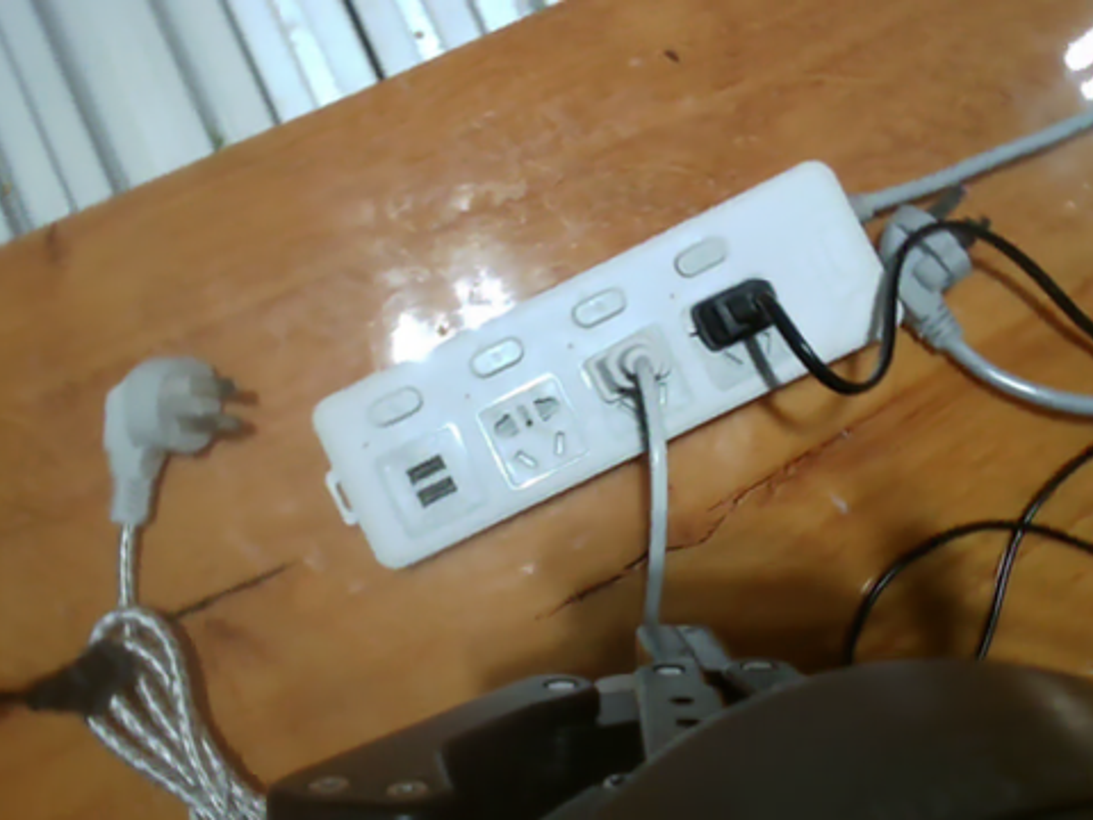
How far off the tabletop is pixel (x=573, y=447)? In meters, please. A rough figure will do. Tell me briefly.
Its height is 0.03 m.
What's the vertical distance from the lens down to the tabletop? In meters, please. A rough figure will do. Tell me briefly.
It's 0.41 m up.
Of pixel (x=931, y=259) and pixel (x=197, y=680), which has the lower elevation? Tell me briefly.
It's pixel (x=197, y=680).
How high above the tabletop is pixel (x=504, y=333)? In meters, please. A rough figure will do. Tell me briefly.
Its height is 0.03 m.
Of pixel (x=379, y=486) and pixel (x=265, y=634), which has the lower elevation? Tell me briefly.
It's pixel (x=265, y=634).
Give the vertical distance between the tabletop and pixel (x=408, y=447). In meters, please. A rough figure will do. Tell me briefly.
Its height is 0.03 m.
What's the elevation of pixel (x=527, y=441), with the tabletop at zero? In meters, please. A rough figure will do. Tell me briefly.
It's 0.03 m up.
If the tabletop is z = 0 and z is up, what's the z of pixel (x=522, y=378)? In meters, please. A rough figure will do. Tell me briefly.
It's 0.03 m up.
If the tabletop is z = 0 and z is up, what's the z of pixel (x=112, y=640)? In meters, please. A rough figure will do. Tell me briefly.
Its height is 0.02 m.
